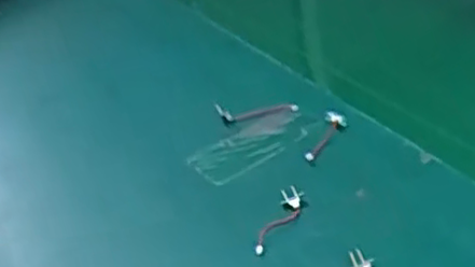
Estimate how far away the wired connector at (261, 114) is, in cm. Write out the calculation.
Opposite edges: (215, 109), (298, 109)
Physical size ~ 6.4 cm
Size in pixels = 298 - 215 = 83 px
Focal length ~ 760 px
Distance from the camera = focal length * physical size / size in pixels = 760 * 6.4 / 83 = 58.6 cm
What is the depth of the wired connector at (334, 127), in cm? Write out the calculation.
Opposite edges: (337, 112), (311, 163)
Physical size ~ 4.2 cm
Size in pixels = sqrt((337 - 311)**2 + (163 - 112)**2) = 57 px
Distance from the camera = focal length * physical size / size in pixels = 760 * 4.2 / 57 = 56.0 cm
